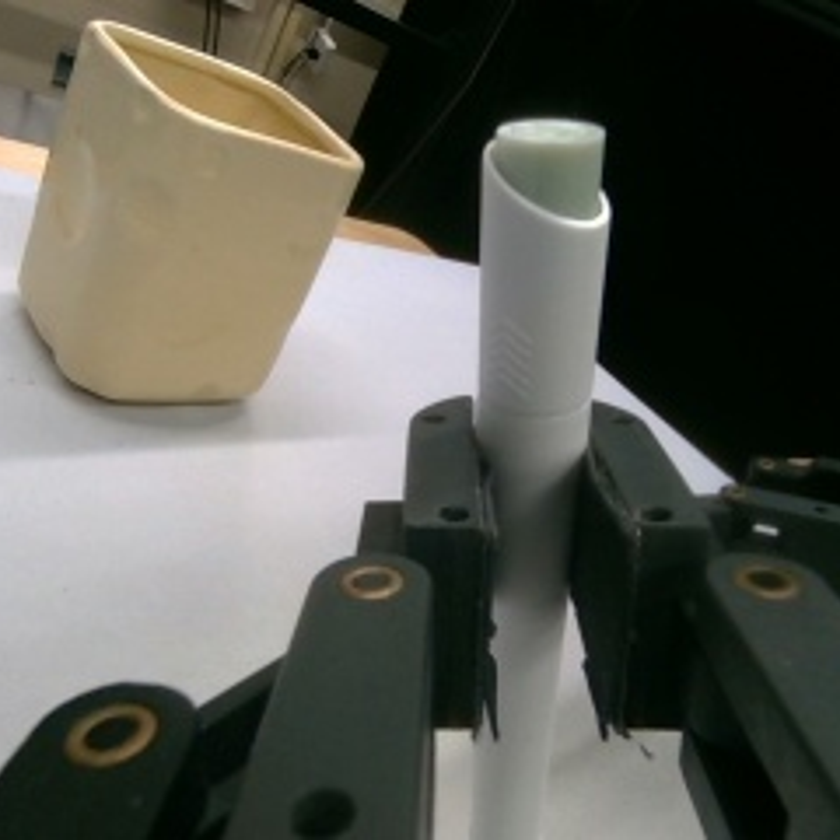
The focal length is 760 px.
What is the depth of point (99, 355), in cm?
25.2
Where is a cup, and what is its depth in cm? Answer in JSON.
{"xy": [201, 173], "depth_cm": 22.5}
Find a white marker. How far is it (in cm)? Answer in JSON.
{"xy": [547, 211], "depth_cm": 7.9}
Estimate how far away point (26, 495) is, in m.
0.220
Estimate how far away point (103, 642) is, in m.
0.195
